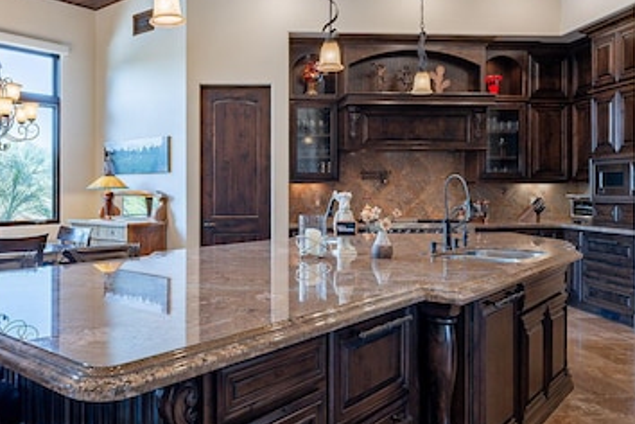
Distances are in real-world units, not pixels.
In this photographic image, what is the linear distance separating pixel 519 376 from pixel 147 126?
4.81 m

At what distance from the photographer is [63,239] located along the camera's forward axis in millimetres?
4846

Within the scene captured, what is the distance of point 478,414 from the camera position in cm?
250

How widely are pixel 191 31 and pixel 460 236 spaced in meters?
3.86

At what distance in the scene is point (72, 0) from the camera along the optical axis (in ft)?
21.6

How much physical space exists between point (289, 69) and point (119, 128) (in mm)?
2242

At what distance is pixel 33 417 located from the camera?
6.19 feet

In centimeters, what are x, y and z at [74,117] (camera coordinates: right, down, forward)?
(-308, -119, 677)

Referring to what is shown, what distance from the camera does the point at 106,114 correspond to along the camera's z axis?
271 inches

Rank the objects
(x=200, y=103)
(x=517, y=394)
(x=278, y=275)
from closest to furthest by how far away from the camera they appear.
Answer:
(x=278, y=275), (x=517, y=394), (x=200, y=103)

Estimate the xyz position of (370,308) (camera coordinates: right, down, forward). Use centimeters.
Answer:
(16, 31, 193)

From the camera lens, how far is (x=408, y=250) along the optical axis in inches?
136

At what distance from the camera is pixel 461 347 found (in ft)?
7.96

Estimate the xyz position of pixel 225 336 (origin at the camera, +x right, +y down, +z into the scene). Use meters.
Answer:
(-0.24, 0.31, 1.41)

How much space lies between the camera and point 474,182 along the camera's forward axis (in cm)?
708

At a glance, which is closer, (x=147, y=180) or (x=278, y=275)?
(x=278, y=275)

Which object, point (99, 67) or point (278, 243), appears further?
point (99, 67)

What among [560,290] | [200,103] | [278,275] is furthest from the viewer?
[200,103]

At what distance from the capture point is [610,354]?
4850 millimetres

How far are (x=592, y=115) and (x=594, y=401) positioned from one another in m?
3.70

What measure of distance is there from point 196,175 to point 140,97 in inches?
50.3

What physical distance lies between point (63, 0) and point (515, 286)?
622 centimetres
